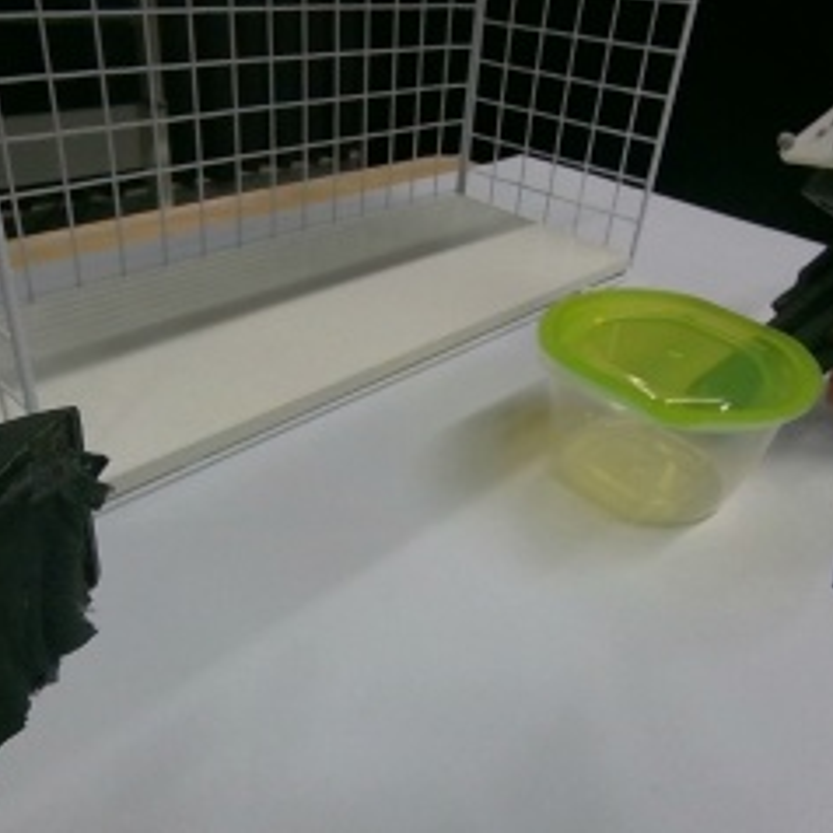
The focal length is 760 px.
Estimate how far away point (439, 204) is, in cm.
56.4
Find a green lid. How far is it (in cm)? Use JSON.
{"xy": [712, 372], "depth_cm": 31.7}
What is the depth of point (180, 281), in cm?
41.7
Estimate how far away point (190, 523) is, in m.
0.28
